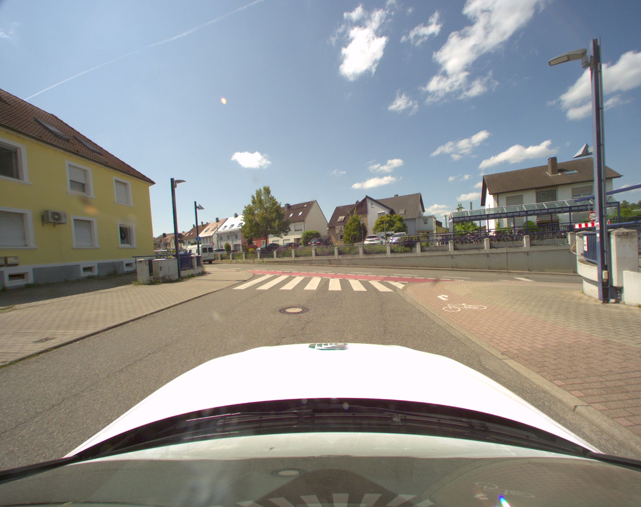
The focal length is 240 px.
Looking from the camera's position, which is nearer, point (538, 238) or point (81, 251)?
point (81, 251)

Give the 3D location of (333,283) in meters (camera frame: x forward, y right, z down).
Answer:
(11.42, 0.41, 1.46)

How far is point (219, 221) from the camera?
79397 mm

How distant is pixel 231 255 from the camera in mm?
31249

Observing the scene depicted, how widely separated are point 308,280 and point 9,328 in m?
9.48

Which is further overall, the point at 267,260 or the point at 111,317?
the point at 267,260

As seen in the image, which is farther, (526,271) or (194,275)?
(526,271)

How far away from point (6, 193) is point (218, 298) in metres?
11.6

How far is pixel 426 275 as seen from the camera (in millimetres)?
15735

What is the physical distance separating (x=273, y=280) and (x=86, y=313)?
23.5 feet

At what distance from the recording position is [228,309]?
21.3 ft

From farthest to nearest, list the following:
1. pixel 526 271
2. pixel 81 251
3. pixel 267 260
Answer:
pixel 267 260, pixel 526 271, pixel 81 251

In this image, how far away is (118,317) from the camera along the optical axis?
18.7 feet

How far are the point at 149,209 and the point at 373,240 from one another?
20232mm

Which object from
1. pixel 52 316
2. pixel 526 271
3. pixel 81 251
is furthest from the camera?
pixel 526 271

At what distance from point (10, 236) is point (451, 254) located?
26246 mm

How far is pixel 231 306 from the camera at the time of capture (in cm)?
683

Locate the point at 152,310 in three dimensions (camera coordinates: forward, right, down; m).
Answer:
(6.39, -4.59, 1.53)

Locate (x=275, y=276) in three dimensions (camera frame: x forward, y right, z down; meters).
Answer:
(14.13, -2.93, 1.43)

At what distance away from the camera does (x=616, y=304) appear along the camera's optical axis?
4837 mm

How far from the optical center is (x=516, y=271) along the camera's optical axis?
18.0 m

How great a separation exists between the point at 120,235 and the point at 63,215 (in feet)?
14.9

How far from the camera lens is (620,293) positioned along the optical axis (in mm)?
5009
